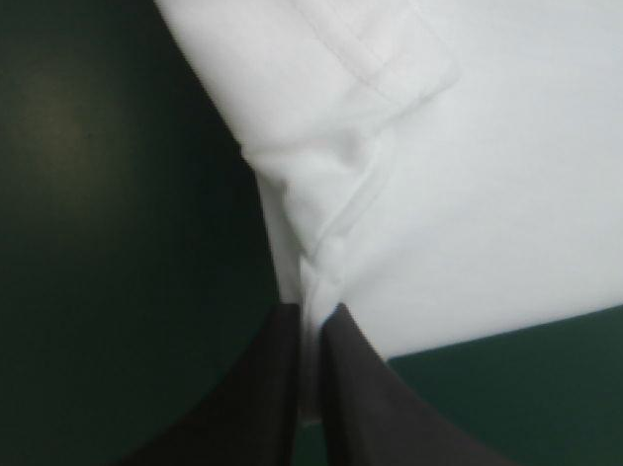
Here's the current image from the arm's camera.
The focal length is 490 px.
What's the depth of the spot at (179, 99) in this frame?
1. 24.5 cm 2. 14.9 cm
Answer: 2
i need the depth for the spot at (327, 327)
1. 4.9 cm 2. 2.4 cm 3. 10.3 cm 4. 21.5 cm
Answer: 3
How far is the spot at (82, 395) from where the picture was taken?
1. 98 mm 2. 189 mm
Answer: 2
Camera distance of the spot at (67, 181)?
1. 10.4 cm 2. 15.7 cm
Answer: 2
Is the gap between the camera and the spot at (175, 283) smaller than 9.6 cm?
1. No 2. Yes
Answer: 1
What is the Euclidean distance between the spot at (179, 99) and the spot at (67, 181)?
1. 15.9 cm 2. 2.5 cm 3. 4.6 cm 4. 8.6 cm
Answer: 3
